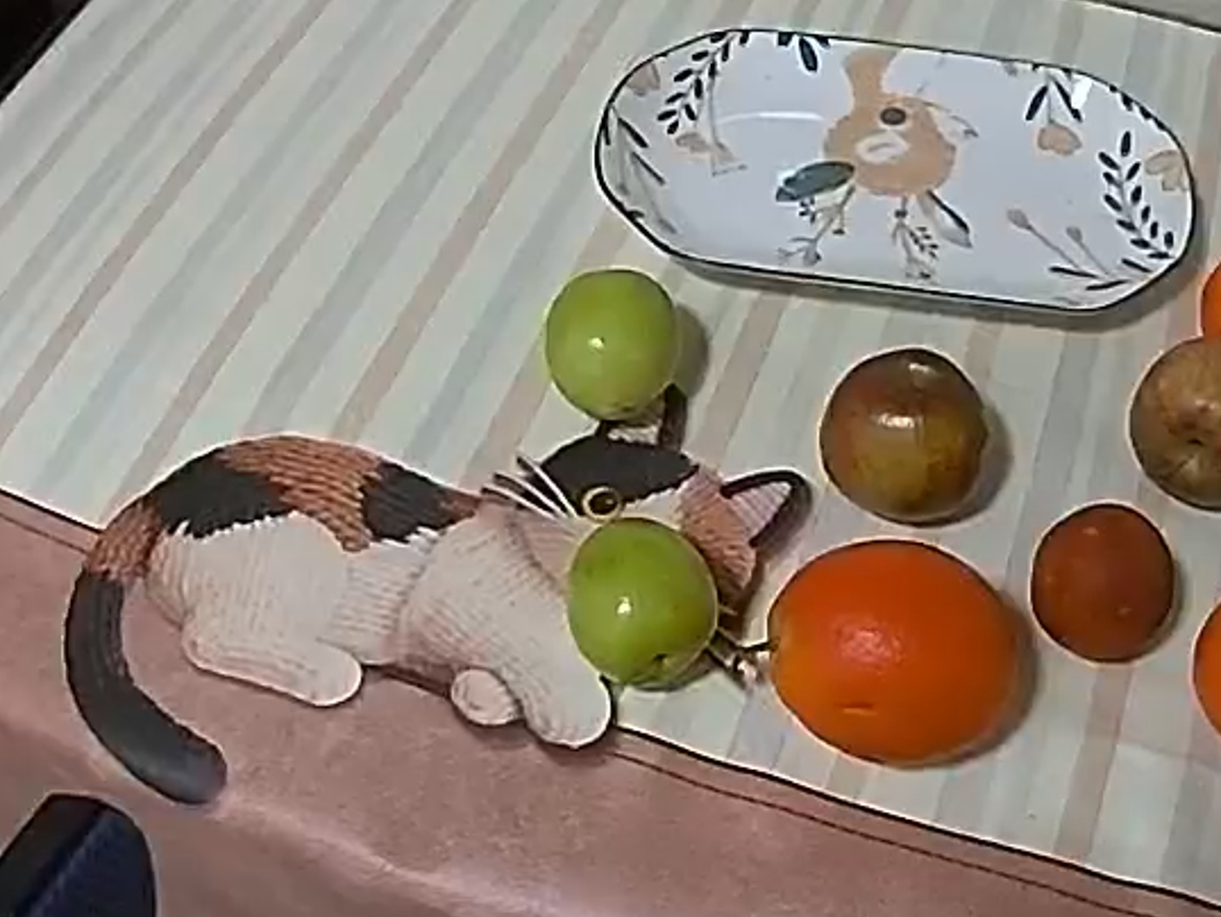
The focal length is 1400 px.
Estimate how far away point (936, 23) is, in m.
0.731
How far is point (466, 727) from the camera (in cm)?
50.0
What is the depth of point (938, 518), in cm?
53.7
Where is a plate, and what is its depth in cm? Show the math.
Position in the image: (927, 173)
Edges: (597, 127), (1195, 209)
Span in the image = √((1195 − 597)² + (209 − 127)²) = 604 px
Actual span ≈ 28.3 cm
Depth = focal length × actual span ÷ span in the image = 1400 × 28.3 ÷ 604 = 65.6 cm
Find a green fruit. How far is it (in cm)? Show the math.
Position in the image: (636, 582)
Edges: (643, 520), (643, 684)
Span in the image = 684 − 520 = 164 px
Actual span ≈ 5.8 cm
Depth = focal length × actual span ÷ span in the image = 1400 × 5.8 ÷ 164 = 49.5 cm
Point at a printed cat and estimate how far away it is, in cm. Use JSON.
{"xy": [309, 561], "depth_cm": 54.2}
